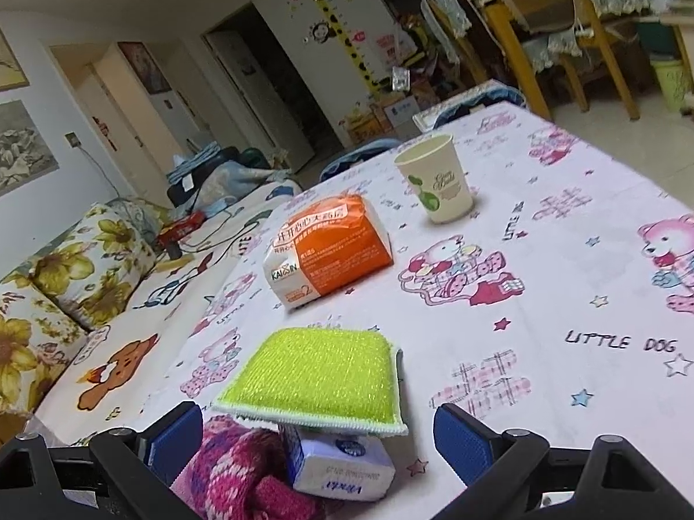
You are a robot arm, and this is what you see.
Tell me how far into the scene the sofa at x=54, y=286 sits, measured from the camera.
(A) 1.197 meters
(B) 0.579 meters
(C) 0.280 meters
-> A
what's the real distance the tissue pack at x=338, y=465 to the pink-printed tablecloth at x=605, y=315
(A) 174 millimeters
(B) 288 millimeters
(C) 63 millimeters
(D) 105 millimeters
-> A
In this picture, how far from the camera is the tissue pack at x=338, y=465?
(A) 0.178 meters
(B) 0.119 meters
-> A
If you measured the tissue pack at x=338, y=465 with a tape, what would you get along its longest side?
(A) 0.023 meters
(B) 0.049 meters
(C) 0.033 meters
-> B
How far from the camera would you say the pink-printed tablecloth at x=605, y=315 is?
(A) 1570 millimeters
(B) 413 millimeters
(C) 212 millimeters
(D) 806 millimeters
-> C
